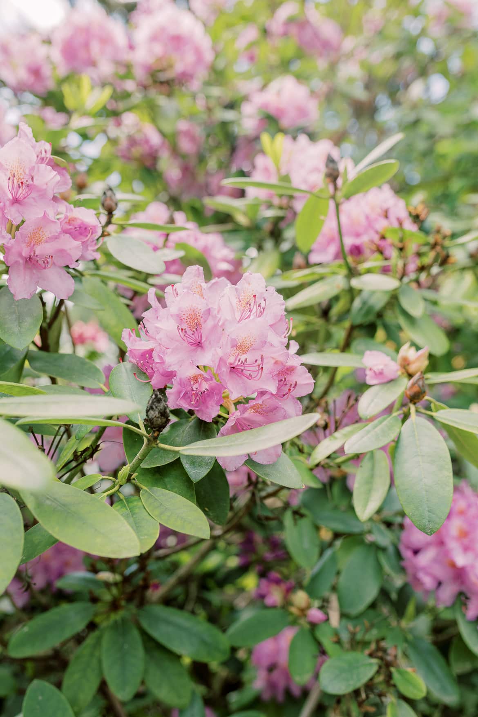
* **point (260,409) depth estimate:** 20 inches
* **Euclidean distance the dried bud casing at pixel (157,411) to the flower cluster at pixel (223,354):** 2 inches
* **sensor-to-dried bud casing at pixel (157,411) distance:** 19 inches
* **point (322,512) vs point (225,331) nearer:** point (225,331)
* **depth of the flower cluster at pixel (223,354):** 20 inches
